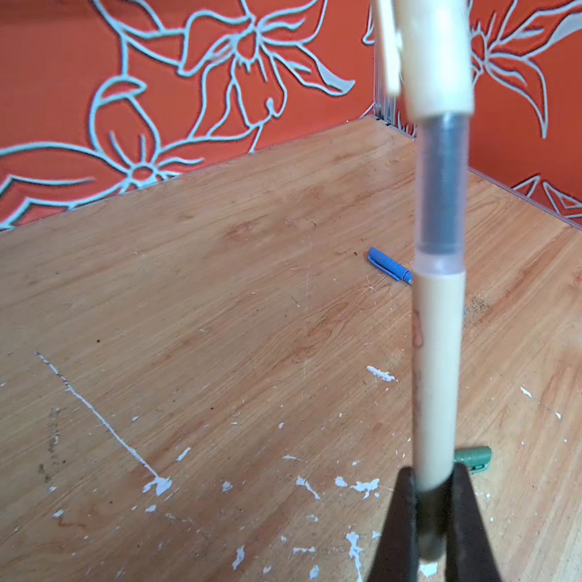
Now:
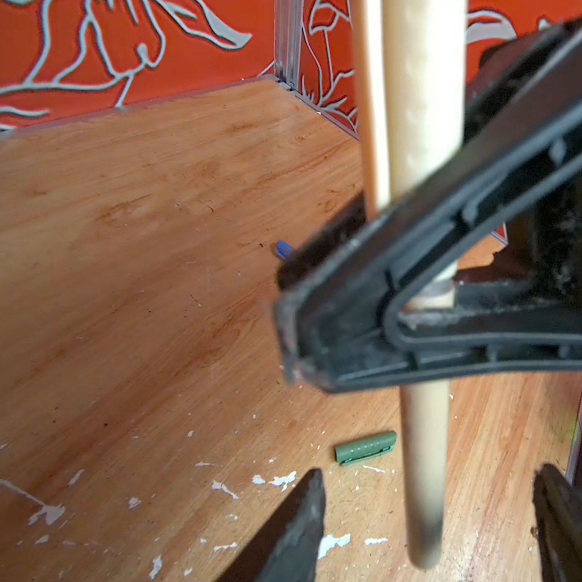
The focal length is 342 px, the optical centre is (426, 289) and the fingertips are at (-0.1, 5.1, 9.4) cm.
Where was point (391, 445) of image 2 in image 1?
[485, 463]
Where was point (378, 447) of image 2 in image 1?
[470, 464]
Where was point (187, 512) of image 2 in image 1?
[271, 505]
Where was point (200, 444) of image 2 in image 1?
[288, 437]
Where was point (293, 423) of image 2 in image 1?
[378, 426]
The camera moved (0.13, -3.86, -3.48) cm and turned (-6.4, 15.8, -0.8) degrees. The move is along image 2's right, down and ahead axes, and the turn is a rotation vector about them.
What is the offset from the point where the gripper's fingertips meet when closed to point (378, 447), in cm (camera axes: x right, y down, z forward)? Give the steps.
Match in image 1: (470, 464)
Lens distortion: small
Without the rotation = (470, 464) rotated by (6.4, -15.8, 0.8) degrees = (373, 419)
Parallax in y = 419 - 447 = -28 px
Pixels from centre = 419 - 289 = 130 px
Depth = (focal length × move down - pixels from centre × move ahead) / parallax = (342 × (-3.86) - 130 × (-3.48)) / (-28) = (-1320.12 - (-452.4)) / (-28) = -867.72 / (-28) = 31.0 cm
Right of the camera ≈ -4.4 cm
Down from the camera ≈ 13.5 cm
Offset = (right, down, depth) - fingertips = (-4.4, 13.5, 31.0) - (-0.1, 5.1, 9.4) = (-4.3, 8.4, 21.6) cm
Would closing now pinch that exact spot? no
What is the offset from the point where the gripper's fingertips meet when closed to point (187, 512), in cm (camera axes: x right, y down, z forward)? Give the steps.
Match in image 1: (271, 505)
Lens distortion: small
Without the rotation = (271, 505) rotated by (6.4, -15.8, 0.8) degrees = (151, 485)
Parallax in x = 151 - 187 = -36 px
Pixels from centre = 151 - 426 = -275 px
Depth = (focal length × move right - pixels from centre × move ahead) / parallax = (342 × 0.13 - (-275) × (-3.48)) / (-36) = (44.46 - 957) / (-36) = -912.54 / (-36) = 25.3 cm
Right of the camera ≈ -17.8 cm
Down from the camera ≈ 15.5 cm
Offset = (right, down, depth) - fingertips = (-17.8, 15.5, 25.3) - (-0.1, 5.1, 9.4) = (-17.7, 10.4, 15.9) cm
Would closing now pinch that exact spot? no
